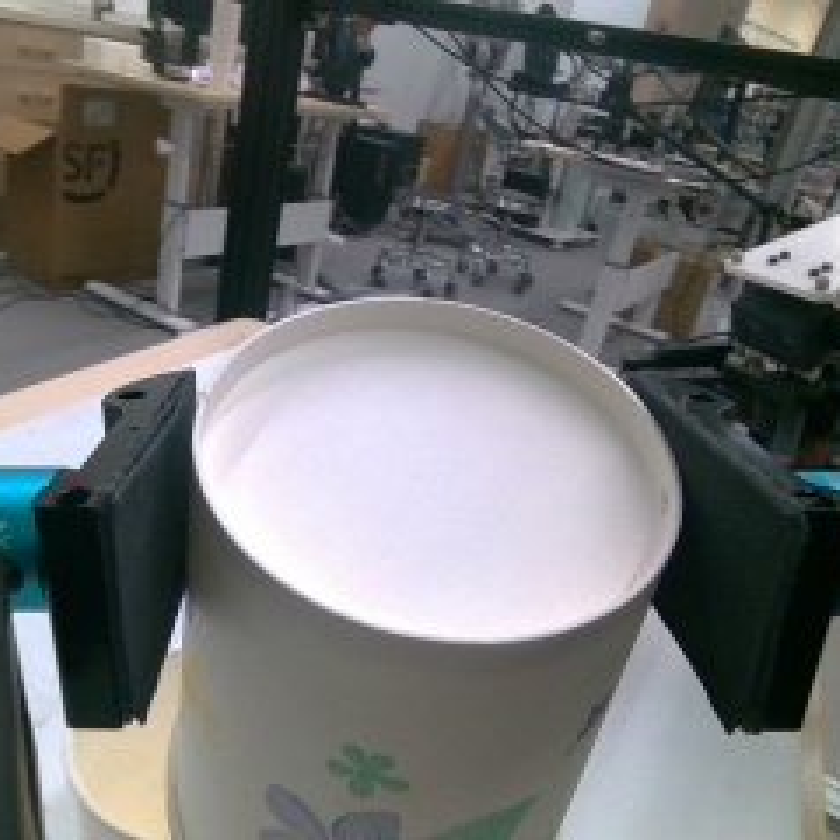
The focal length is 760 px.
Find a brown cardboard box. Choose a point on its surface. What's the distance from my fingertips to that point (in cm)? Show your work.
Where the fingertips would meet: at (404, 470), depth ≈ 11.4 cm
Brown cardboard box: at (85, 201), depth ≈ 257.5 cm
Ahead = object depth - fingertip depth = 257.5 - 11.4 = 246.1 cm
Right of the fingertips ≈ -87.4 cm
Down from the fingertips ≈ -75.0 cm
Straight-line distance = √(ahead² + right² + down²) = √(246.1² + (-87.4)² + (-75.0)²) = 271.7 cm
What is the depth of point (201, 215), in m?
2.36
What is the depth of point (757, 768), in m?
0.37
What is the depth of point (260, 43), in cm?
133.9
